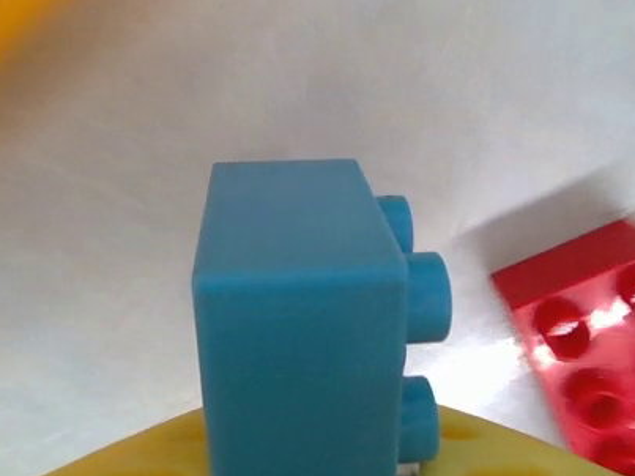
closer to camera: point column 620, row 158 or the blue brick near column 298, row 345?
The blue brick near column 298, row 345.
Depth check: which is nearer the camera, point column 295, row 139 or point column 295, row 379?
Point column 295, row 379.
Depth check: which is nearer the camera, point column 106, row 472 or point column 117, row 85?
Point column 106, row 472.
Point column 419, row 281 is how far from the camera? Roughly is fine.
~67 mm.
